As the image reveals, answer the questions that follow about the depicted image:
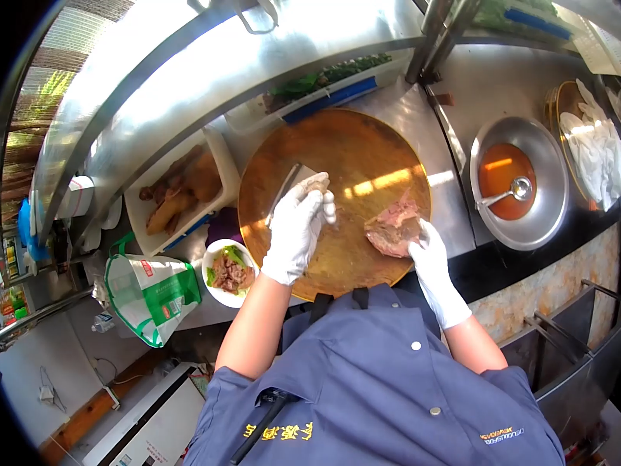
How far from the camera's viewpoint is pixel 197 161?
649 mm

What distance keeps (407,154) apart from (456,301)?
0.34 meters

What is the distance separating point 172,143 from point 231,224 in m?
0.29

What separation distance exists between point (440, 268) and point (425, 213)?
6.04 inches

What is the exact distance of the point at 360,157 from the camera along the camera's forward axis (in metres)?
0.52

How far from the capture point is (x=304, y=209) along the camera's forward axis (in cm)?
33.9

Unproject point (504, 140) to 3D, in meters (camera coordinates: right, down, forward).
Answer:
(0.513, -0.264, 0.455)

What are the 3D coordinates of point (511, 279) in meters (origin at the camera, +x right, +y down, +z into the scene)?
(1.405, 0.318, 1.221)

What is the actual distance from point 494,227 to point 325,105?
500 mm

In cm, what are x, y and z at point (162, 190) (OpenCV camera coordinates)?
(-48.8, -14.2, 67.0)

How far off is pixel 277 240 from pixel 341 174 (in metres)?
0.26

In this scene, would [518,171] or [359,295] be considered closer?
[359,295]

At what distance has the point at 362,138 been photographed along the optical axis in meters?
0.51

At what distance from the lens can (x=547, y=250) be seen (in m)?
1.06

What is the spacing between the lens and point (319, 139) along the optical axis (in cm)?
52.9

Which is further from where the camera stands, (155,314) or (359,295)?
(155,314)

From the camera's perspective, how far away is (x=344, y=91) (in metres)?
0.47

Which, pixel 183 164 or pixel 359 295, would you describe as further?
pixel 183 164

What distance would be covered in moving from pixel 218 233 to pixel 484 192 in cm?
77.4

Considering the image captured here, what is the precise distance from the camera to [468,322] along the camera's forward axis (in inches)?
13.37

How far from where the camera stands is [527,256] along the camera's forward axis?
114.4 cm
